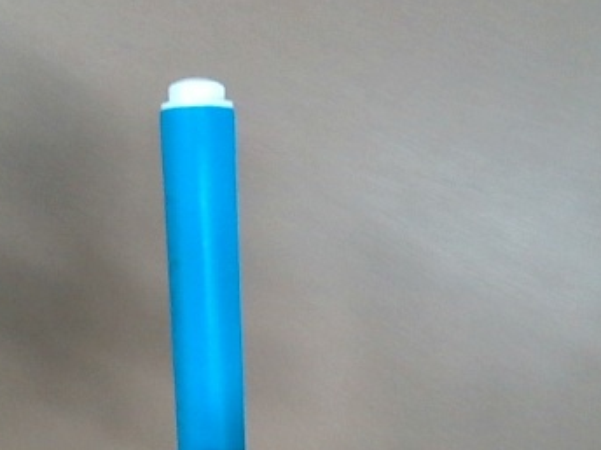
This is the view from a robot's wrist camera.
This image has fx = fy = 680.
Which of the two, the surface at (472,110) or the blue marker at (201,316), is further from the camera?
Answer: surface at (472,110)
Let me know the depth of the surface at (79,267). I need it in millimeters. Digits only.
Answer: 256
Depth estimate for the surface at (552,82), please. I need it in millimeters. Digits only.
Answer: 263
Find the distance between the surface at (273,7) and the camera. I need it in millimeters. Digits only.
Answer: 252
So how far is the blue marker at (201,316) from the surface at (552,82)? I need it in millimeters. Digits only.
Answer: 190
